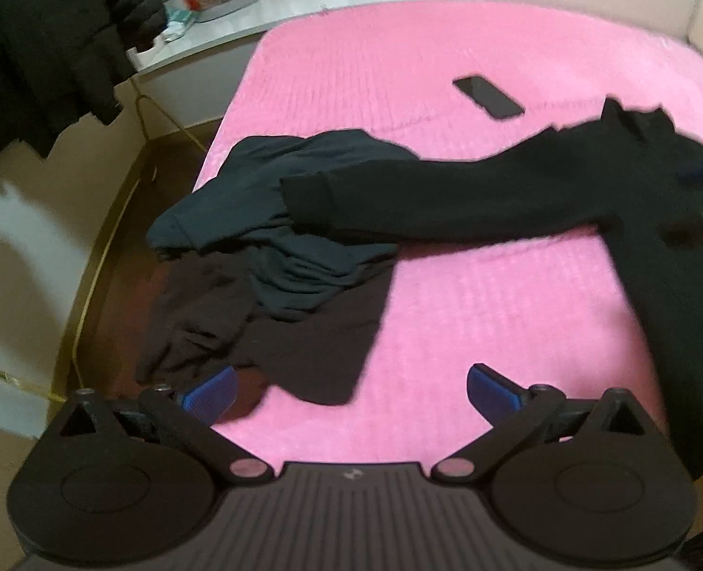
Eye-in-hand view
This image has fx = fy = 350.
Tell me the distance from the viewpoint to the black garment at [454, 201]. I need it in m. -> 0.476 meters
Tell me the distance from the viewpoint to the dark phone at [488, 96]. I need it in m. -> 0.670 meters
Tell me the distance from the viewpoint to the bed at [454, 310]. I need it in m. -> 0.455 meters
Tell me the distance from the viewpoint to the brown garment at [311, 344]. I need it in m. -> 0.442 meters
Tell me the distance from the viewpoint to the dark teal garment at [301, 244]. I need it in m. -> 0.472 meters
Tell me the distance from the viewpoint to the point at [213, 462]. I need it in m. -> 0.068 meters
